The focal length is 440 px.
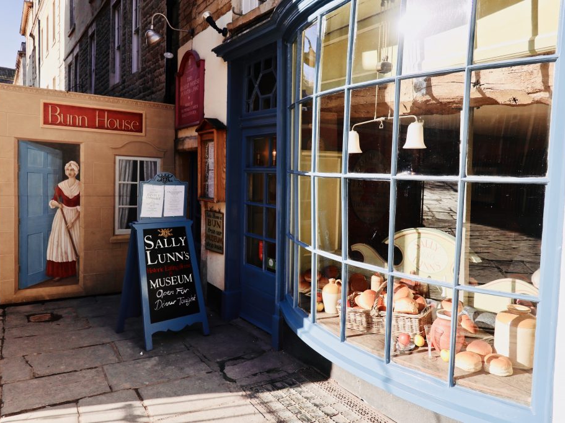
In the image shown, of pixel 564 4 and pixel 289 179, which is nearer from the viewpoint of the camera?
pixel 564 4

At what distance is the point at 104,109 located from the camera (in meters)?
6.29

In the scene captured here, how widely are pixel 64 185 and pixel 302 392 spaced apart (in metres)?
4.53

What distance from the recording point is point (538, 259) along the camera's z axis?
9.11 feet

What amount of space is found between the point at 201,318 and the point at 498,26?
3.98 m

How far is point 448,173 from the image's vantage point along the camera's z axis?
127 inches

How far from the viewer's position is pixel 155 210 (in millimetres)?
4929

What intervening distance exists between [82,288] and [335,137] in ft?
15.3

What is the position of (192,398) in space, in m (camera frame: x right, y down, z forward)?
(-0.74, 1.55, 3.62)

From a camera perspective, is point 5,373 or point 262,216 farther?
point 262,216

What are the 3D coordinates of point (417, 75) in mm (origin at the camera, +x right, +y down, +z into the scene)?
(876, -881, 2879)

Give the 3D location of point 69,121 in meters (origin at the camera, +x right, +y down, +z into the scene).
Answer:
(-2.97, -1.26, 6.07)

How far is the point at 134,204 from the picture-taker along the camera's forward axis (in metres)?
6.72

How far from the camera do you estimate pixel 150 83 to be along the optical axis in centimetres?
764

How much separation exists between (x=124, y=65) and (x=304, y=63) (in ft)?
20.1

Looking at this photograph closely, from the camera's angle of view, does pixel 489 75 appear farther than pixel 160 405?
No

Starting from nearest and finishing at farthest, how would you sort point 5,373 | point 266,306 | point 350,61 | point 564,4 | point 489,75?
point 564,4 → point 489,75 → point 350,61 → point 5,373 → point 266,306

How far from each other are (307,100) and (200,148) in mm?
2294

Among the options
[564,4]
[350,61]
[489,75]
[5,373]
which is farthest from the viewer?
[5,373]

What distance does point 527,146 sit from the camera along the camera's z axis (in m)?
3.29

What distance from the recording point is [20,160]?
5.77 metres

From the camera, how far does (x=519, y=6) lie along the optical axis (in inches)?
106

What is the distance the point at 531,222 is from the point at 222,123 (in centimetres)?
362
